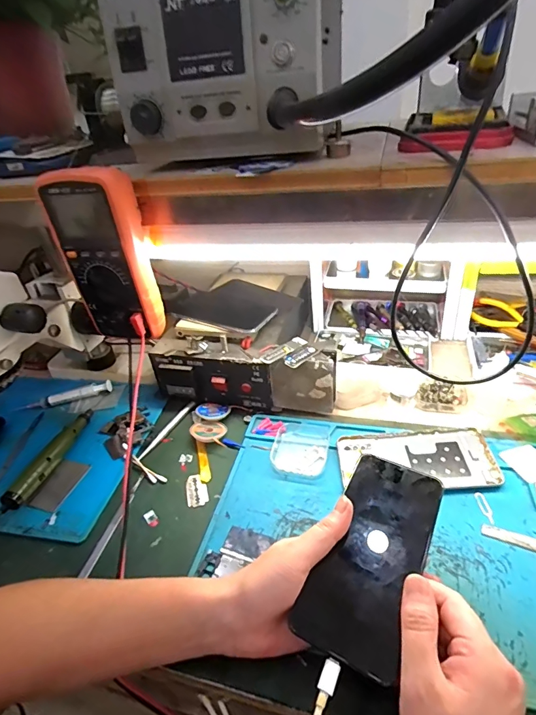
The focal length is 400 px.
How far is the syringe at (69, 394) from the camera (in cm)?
59.0
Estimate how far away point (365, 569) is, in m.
0.30
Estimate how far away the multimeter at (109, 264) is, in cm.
43.4
